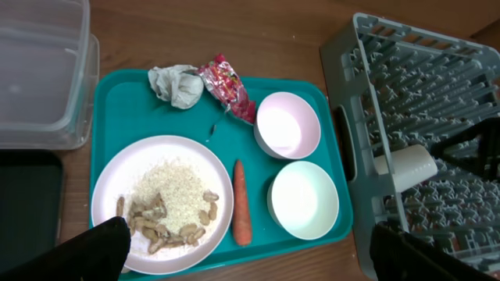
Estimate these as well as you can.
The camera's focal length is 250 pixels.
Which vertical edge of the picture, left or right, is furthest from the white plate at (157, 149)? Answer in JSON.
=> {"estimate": "right"}
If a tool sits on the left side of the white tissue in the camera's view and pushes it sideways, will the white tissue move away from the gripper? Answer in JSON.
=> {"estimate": "no"}
